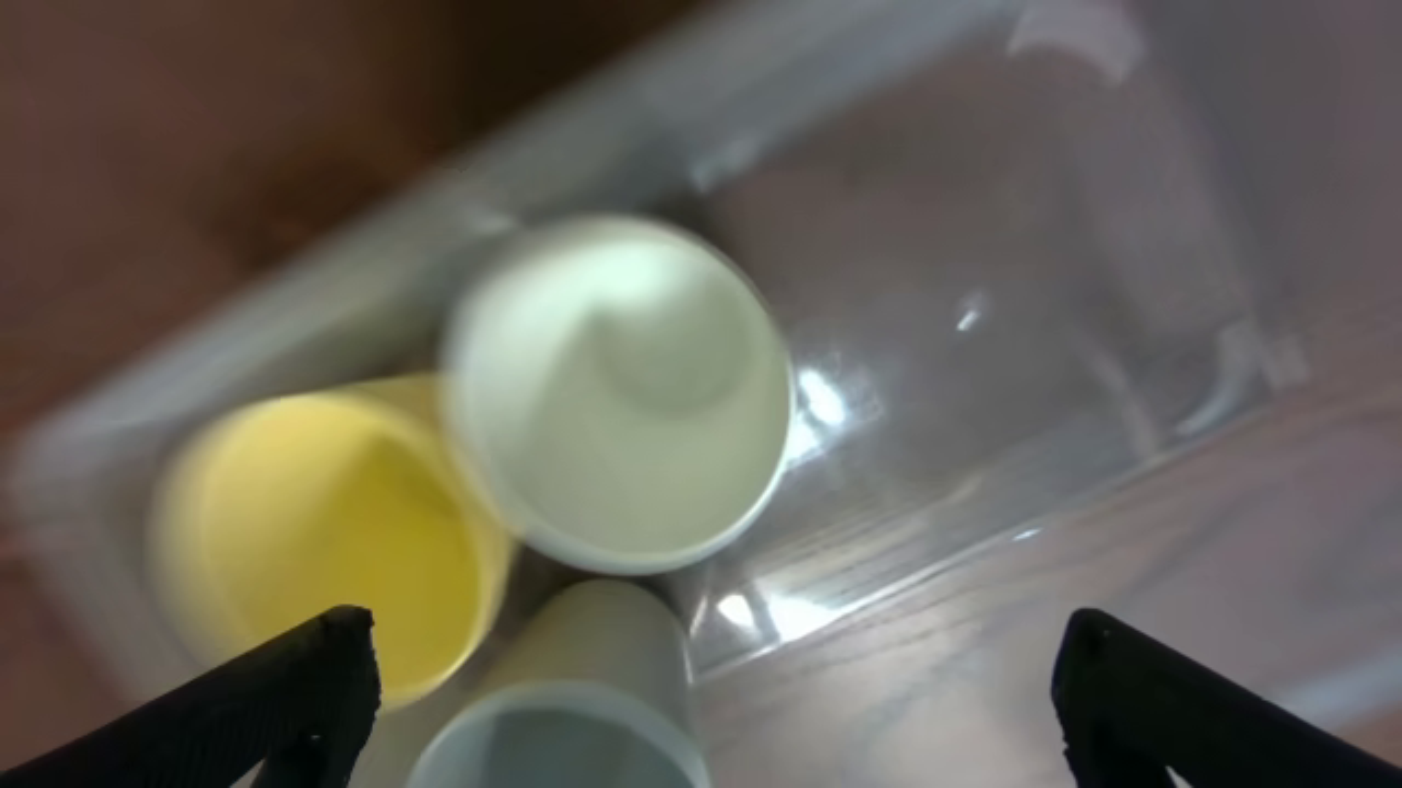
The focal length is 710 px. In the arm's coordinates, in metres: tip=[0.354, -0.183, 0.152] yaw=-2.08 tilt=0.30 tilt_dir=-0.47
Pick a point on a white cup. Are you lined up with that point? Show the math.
White cup: pixel (621, 403)
Where the gripper would land: (706, 487)
Gap right in the picture ≈ -0.022 m
Gap up in the picture ≈ 0.019 m
Picture right, in the arm's axes = (cos(yaw), sin(yaw)) = (cos(-2.08), sin(-2.08)) = (-0.487, -0.873)
Picture up, in the arm's axes = (-sin(yaw), cos(yaw)) = (0.873, -0.487)
Move = gap right × picture right + gap up × picture up = -0.022 × (-0.487, -0.873) + 0.019 × (0.873, -0.487) = (0.027, 0.010) m
Target = tip + move = (0.354, -0.183) + (0.027, 0.010) = (0.381, -0.173) m
Distance to move = √(0.027² + 0.010²) = 0.029 m
Lined up (within 0.02 m)? 0.029 ≥ 0.02, so no
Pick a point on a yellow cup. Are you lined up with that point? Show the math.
Yellow cup: pixel (318, 515)
Where the gripper would land: (706, 487)
Gap right in the picture ≈ -0.101 m
Gap up in the picture ≈ -0.012 m
Picture right, in the arm's axes = (cos(yaw), sin(yaw)) = (cos(-2.08), sin(-2.08)) = (-0.487, -0.873)
Picture up, in the arm's axes = (-sin(yaw), cos(yaw)) = (0.873, -0.487)
Move = gap right × picture right + gap up × picture up = -0.101 × (-0.487, -0.873) + (-0.012) × (0.873, -0.487) = (0.039, 0.094) m
Target = tip + move = (0.354, -0.183) + (0.039, 0.094) = (0.393, -0.089) m
Distance to move = √(0.039² + 0.094²) = 0.102 m
Lined up (within 0.02 m)? 0.102 ≥ 0.02, so no
